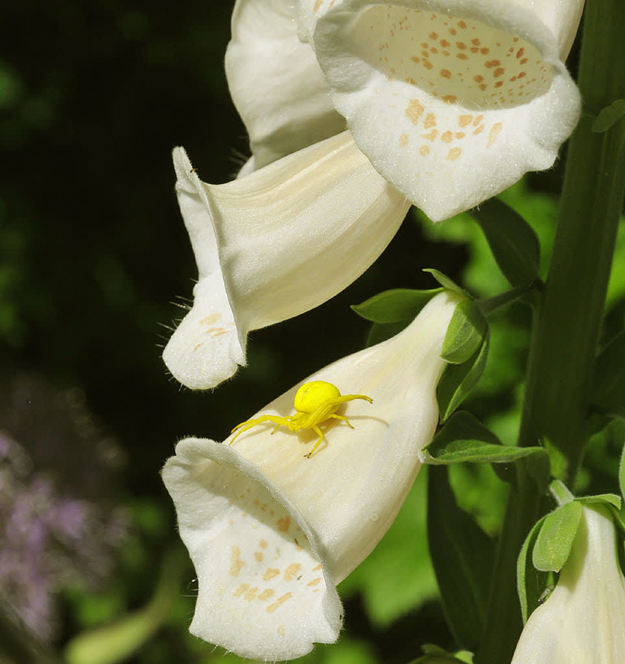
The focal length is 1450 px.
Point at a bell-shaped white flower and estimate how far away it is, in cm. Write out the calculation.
Pixel: (306, 502)
Edges: (200, 635), (458, 295)
Span in the image = sqrt((458 - 200)**2 + (635 - 295)**2) = 427 px
True span ~ 5.3 cm
Distance = focal length * true span / span in the image = 1450 * 5.3 / 427 = 18.0 cm
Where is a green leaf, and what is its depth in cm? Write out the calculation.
Pixel: (458, 559)
Edges: (439, 468), (476, 644)
Span in the image = sqrt((476 - 439)**2 + (644 - 468)**2) = 180 px
True span ~ 2.8 cm
Distance = focal length * true span / span in the image = 1450 * 2.8 / 180 = 22.6 cm
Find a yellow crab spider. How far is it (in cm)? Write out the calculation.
Pixel: (307, 410)
Edges: (230, 440), (369, 396)
Span in the image = sqrt((369 - 230)**2 + (440 - 396)**2) = 146 px
True span ~ 1.8 cm
Distance = focal length * true span / span in the image = 1450 * 1.8 / 146 = 17.9 cm
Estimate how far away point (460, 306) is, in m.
0.18
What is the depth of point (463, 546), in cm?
22.3
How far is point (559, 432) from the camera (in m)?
0.19
